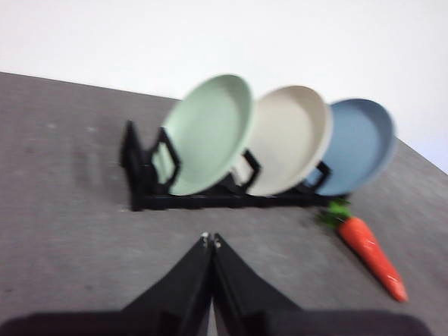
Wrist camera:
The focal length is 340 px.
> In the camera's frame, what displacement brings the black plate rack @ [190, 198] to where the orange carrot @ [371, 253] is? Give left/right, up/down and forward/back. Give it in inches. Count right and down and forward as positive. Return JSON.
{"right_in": 10.4, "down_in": 3.2, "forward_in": 0.1}
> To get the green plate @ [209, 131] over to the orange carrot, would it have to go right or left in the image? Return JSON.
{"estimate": "right"}
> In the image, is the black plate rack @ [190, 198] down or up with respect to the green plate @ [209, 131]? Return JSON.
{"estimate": "down"}
